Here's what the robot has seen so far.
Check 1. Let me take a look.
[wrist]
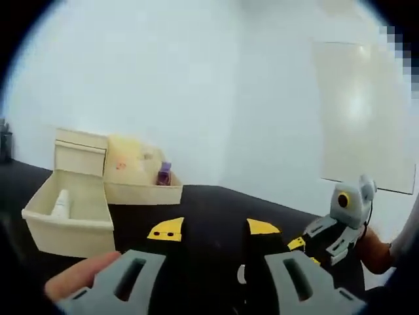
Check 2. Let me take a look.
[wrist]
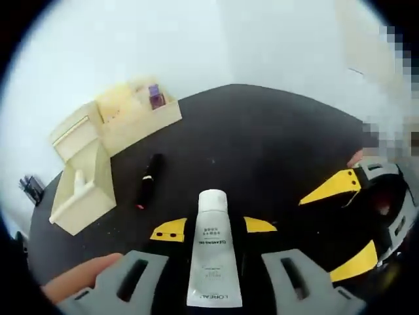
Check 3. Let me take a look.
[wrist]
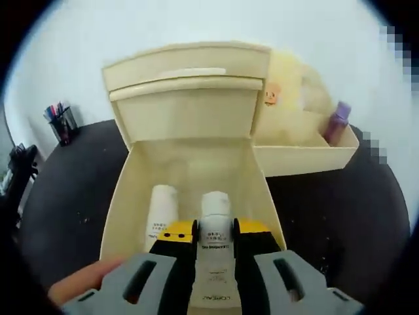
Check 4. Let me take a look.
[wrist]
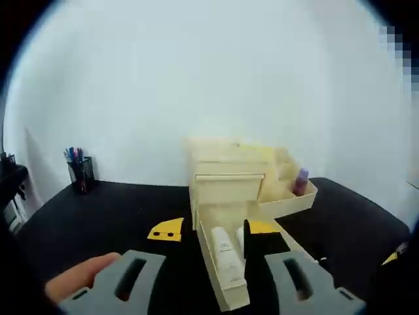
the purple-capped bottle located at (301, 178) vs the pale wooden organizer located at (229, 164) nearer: the pale wooden organizer
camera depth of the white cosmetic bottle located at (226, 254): 17.1 centimeters
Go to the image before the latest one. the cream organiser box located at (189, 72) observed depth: 8.3 centimeters
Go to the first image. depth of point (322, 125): 43.4 centimeters
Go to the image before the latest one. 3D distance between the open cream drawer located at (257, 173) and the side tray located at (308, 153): 8.6 centimeters
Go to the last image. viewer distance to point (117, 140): 36.1 centimeters
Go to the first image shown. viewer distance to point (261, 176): 62.6 centimeters
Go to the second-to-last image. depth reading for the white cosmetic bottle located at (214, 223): 10.3 centimeters
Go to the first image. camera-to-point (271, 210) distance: 44.2 centimeters
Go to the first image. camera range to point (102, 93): 32.7 centimeters
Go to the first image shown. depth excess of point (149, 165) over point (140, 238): 24.2 centimeters
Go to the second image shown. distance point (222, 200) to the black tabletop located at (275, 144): 13.7 centimeters
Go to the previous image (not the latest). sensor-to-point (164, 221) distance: 10.8 centimeters
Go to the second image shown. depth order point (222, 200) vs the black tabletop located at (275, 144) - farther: the black tabletop located at (275, 144)
